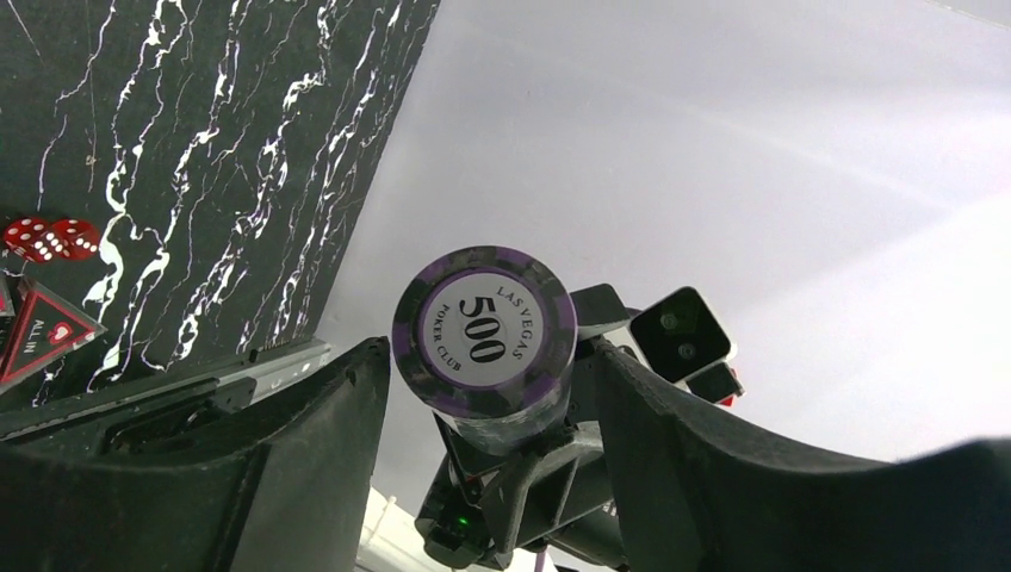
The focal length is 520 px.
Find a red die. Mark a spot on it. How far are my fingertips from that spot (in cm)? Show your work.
Where the fingertips would meet: at (487, 352), depth ≈ 14.9 cm
Red die: at (79, 235), depth ≈ 29.0 cm
Ahead = object depth - fingertip depth = 29.0 - 14.9 = 14.1 cm
Right of the fingertips ≈ -23.5 cm
Down from the fingertips ≈ -4.9 cm
Total distance = √(ahead² + right² + down²) = √(14.1² + (-23.5)² + (-4.9)²) = 27.8 cm
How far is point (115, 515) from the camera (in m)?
0.048
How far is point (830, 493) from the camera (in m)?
0.046
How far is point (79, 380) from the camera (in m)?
0.350
